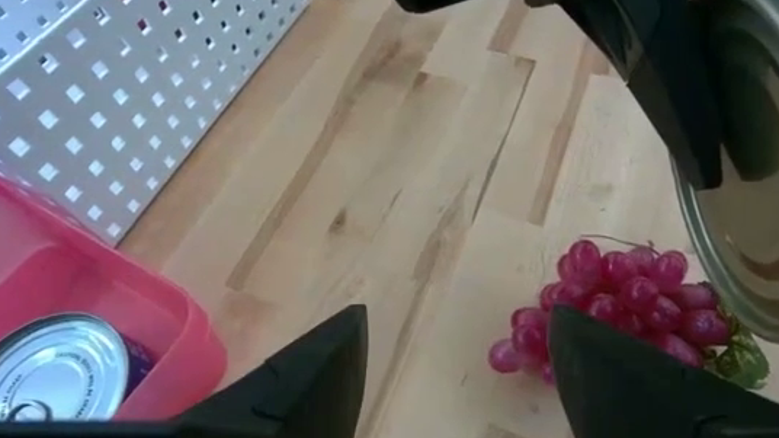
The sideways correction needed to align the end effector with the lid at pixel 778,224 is 6.3cm to the right.
